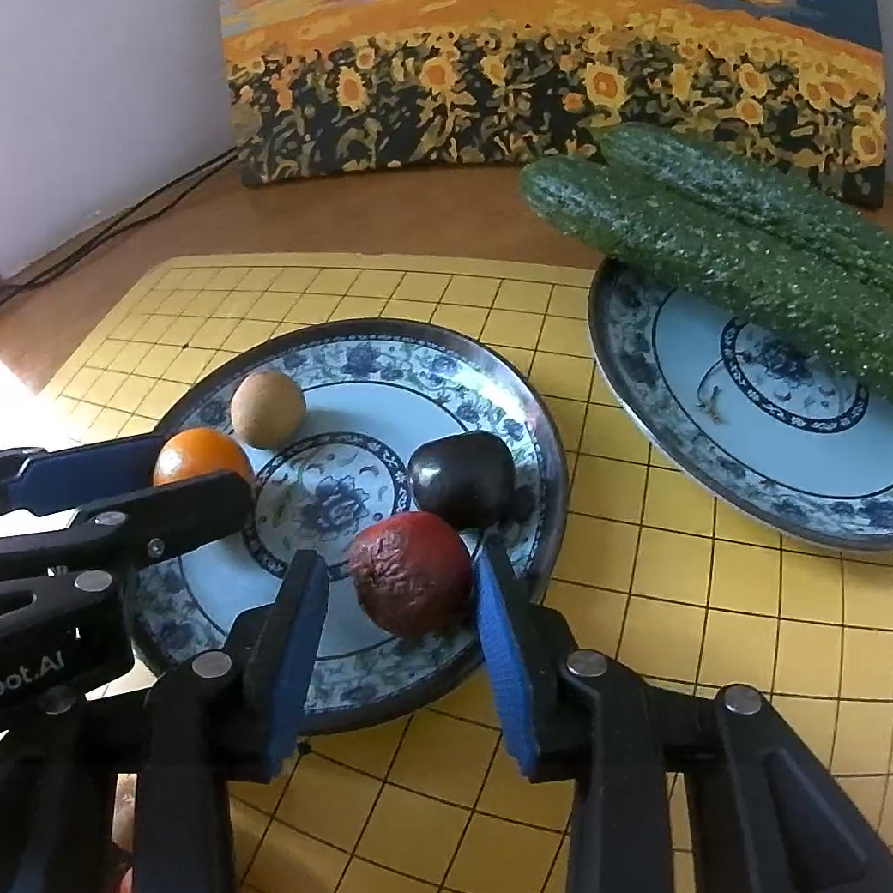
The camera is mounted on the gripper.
<question>The wrinkled red fruit located at [409, 566] remains still. In the picture, must the blue patterned plate located at [385, 389] travel down or up to get to it? Answer in JSON.</question>
<answer>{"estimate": "down"}</answer>
<question>To get the wrinkled red fruit located at [409, 566] over to the orange fruit located at [190, 454], would it have to go right or left in the image? Answer in JSON.</question>
<answer>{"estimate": "left"}</answer>
<question>From the camera's view, does the yellow grid board located at [395, 845] sit to the right or to the left of the orange fruit located at [190, 454]? Answer in JSON.</question>
<answer>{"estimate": "right"}</answer>
<question>Assuming the wrinkled red fruit located at [409, 566] stays put, should the yellow grid board located at [395, 845] be carried down or up in the picture to reach it? Answer in JSON.</question>
<answer>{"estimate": "up"}</answer>
<question>Please state whether the orange fruit located at [190, 454] is down or up from the yellow grid board located at [395, 845] in the image frame. Answer in JSON.</question>
<answer>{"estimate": "up"}</answer>
<question>In this photo, with respect to the orange fruit located at [190, 454], does the blue patterned plate located at [385, 389] appear left or right? Answer in JSON.</question>
<answer>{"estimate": "right"}</answer>
<question>I'm curious, is the wrinkled red fruit located at [409, 566] wider than 54 millimetres? Answer in JSON.</question>
<answer>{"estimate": false}</answer>
<question>Against the blue patterned plate located at [385, 389] as a reference, what is the depth of the wrinkled red fruit located at [409, 566] relative to the camera? Answer farther or closer. Answer in JSON.</question>
<answer>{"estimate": "closer"}</answer>
